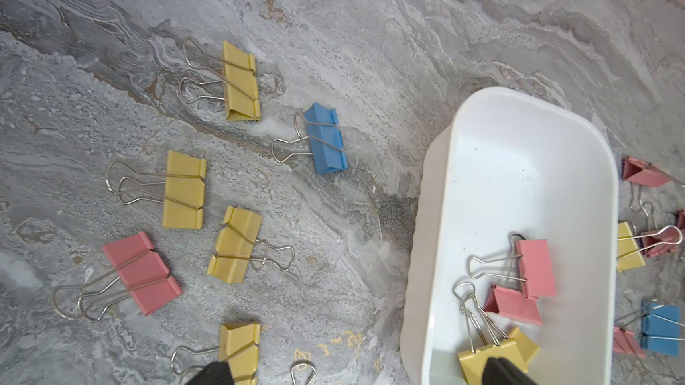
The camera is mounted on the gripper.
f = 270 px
1. To drop the yellow clip at 474,361 out of the shot soonest, which way should the camera pan, right or left?
Left
2. Which vertical rule-of-thirds line is the storage box at 516,167 farther from: left or right?
Left
